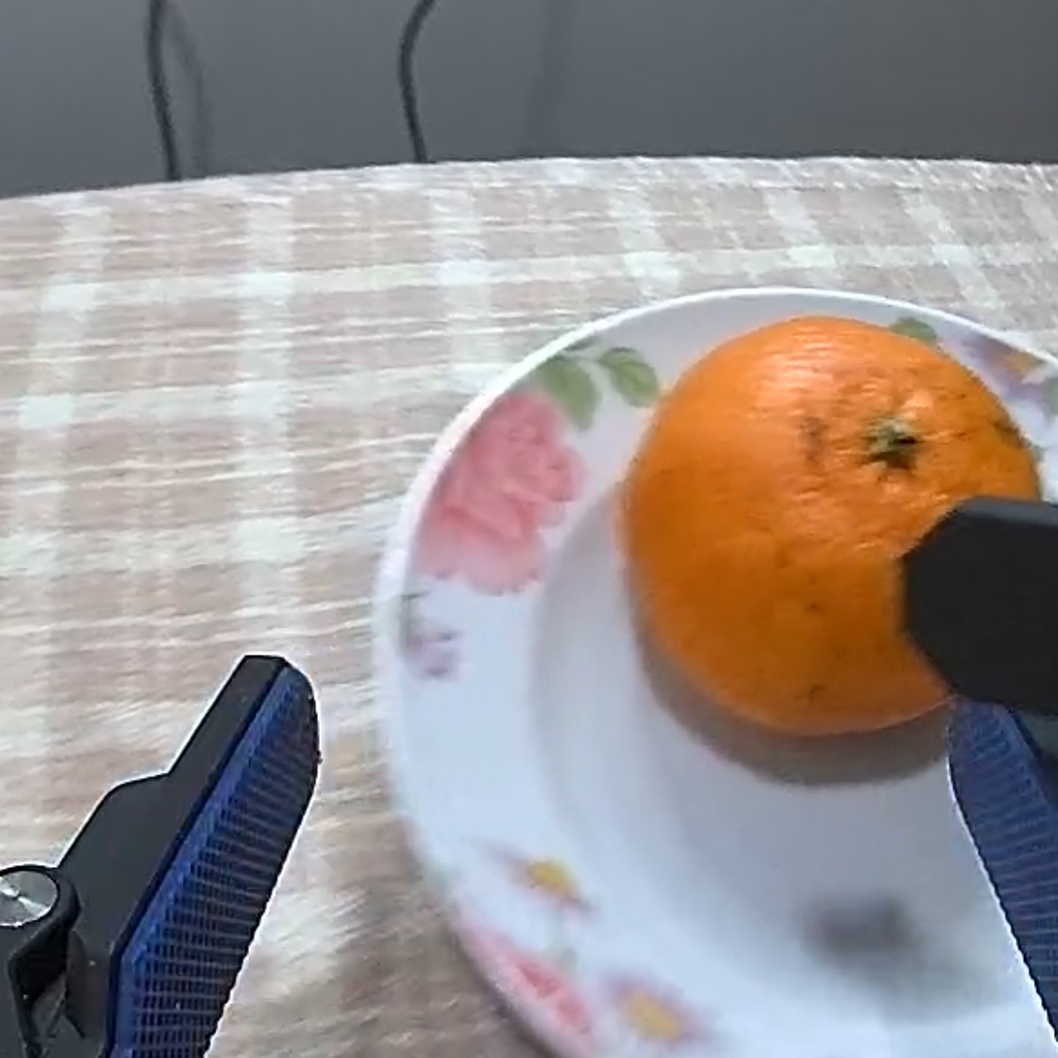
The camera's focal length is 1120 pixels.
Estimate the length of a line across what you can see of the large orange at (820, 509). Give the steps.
True size ≈ 7.2 cm
Edges: (726, 718), (904, 325)
Size in the image = √((904 - 726)² + (718 - 325)²) = 431 px
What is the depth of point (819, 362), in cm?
17.8
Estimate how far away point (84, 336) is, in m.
0.237
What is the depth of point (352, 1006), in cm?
14.8
